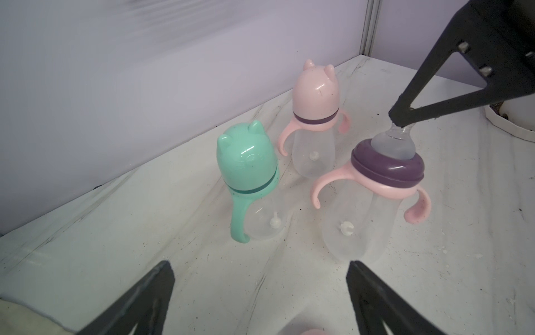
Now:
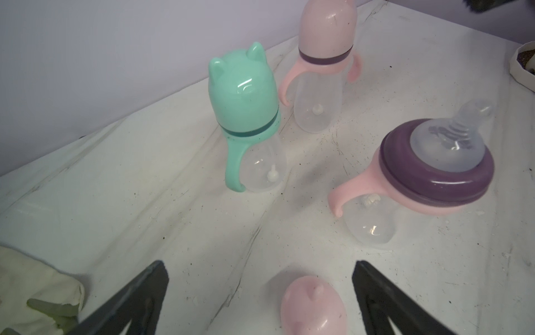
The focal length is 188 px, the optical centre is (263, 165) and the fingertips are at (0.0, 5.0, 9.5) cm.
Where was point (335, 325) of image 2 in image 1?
out of view
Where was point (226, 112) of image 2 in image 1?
[232, 175]
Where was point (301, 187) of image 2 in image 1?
[302, 233]
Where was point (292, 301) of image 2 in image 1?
out of view
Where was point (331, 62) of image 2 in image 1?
[321, 122]
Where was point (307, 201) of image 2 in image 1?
[309, 247]
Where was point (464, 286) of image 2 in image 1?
out of view
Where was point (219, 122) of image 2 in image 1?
[225, 181]
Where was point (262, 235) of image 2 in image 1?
[266, 284]
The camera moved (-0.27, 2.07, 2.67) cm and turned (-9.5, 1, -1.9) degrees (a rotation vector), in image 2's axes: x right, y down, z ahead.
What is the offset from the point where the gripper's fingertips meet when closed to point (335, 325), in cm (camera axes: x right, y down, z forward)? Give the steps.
Same point in image 1: out of view, so can't triangulate
Estimated depth ≈ 16.9 cm
Right of the camera ≈ 6.5 cm
Down from the camera ≈ 13.4 cm
From the fingertips = (right, down, depth) − fingertips = (6.5, 13.4, 16.9) − (0.0, 5.0, 9.5) = (6.5, 8.4, 7.4) cm
Between the fingers? no
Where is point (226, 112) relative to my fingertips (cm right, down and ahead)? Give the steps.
Same point in image 1: (232, 175)
Lens distortion: small, but non-square pixels can throw off triangulation
Estimated depth ≈ 17.0 cm
Right of the camera ≈ -3.3 cm
Down from the camera ≈ -4.4 cm
From the fingertips = (right, down, depth) − fingertips = (-3.3, -4.4, 17.0) − (0.0, 5.0, 9.5) = (-3.3, -9.4, 7.5) cm
Between the fingers? no
